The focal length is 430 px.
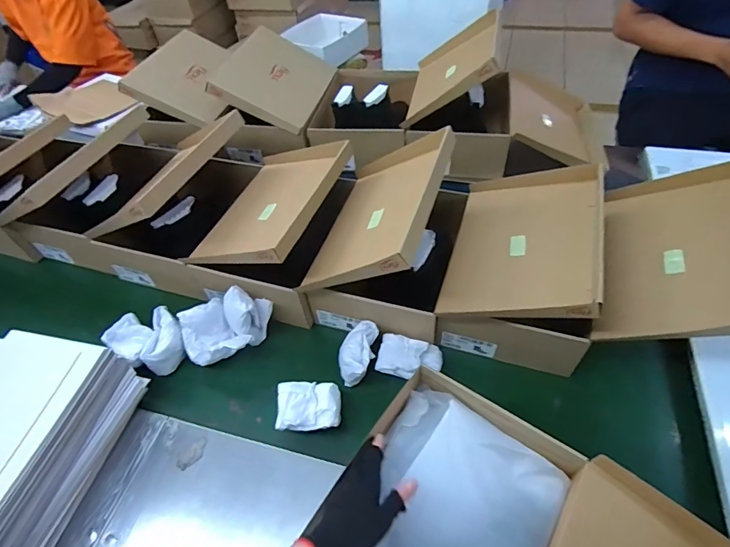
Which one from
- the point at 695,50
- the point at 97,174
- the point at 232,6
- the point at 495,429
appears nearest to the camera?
the point at 495,429

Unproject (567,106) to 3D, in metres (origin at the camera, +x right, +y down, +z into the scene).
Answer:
(0.596, -0.491, 1.268)

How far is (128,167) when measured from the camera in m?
1.042

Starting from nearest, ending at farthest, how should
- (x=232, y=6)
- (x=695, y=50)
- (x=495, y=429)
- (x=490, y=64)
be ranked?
(x=495, y=429) → (x=490, y=64) → (x=695, y=50) → (x=232, y=6)

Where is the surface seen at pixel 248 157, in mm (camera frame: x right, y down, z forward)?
(-335, -335, 1246)

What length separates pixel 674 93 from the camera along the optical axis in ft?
4.451

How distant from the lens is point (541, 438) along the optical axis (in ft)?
2.026

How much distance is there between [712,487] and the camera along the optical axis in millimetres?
643

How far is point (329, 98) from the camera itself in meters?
1.210

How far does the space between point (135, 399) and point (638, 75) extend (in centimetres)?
168.5

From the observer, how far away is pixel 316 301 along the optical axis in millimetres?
847

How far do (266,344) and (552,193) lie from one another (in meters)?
0.683

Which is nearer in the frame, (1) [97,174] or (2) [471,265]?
(2) [471,265]

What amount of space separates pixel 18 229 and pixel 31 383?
447mm

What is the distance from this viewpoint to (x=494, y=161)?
1.068 meters

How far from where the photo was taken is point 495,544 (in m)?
0.529

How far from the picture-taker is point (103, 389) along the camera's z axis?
2.326ft

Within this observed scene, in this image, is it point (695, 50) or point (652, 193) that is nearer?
point (652, 193)

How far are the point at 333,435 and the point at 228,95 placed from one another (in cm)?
89.7

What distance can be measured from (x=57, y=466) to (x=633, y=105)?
1.789 m

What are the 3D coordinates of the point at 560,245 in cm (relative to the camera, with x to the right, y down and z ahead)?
(36.9, -5.4, 81.4)

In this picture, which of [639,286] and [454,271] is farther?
[454,271]

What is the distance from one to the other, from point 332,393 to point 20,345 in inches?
21.51
